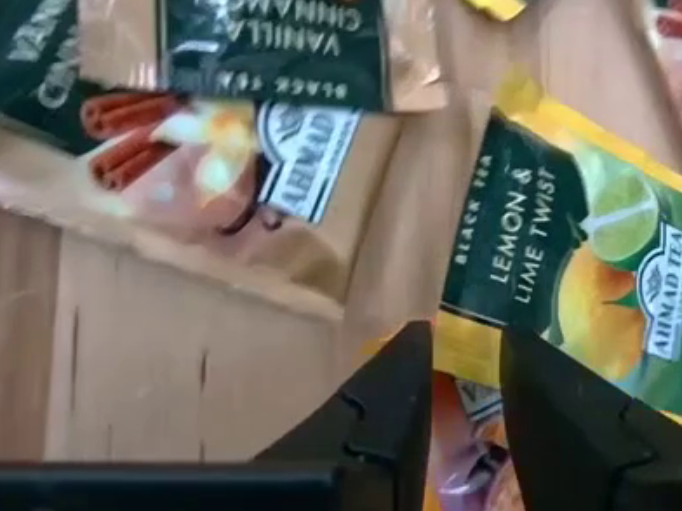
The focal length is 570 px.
Query: Pixel [395, 360] — depth in metres? Just the number.
Result: 0.085
Query: How far does the camera sit from pixel [223, 63] in metres? Just the number.
Result: 0.104
Query: how far is pixel [383, 25] from pixel [395, 360] in real life
Measure in metres. Just the number.
Result: 0.070
Query: What's the camera's distance to pixel [383, 25] in metres? Just the number.
Result: 0.115
